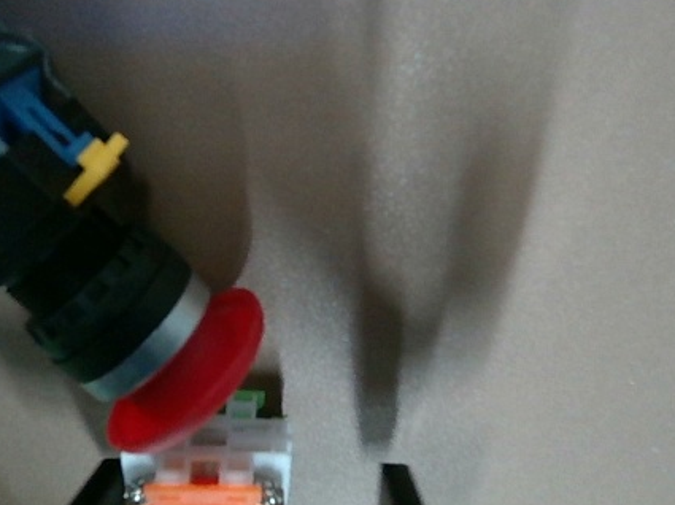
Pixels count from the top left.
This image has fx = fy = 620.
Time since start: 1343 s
Q: What's the depth of the surface at <512, 73> in this frame?
A: 11.1 centimeters
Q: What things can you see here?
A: There is a black switch with a red mushroom-shaped cap, a whitish part with an orange piece and screws, and two dark tips at the bottom edge.
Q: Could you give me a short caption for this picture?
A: Red-capped switch on a plain beige surface
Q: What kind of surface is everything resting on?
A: It is a plain, beige-grey surface with a slightly speckled look and some soft shadows.
Q: Tell me the distance from the viewpoint to the surface at <578, 229>.
A: 12.9 centimeters
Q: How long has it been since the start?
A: It has been 1343 seconds since the start.
Q: depth of the surface at <251, 132>
A: 11.2 centimeters
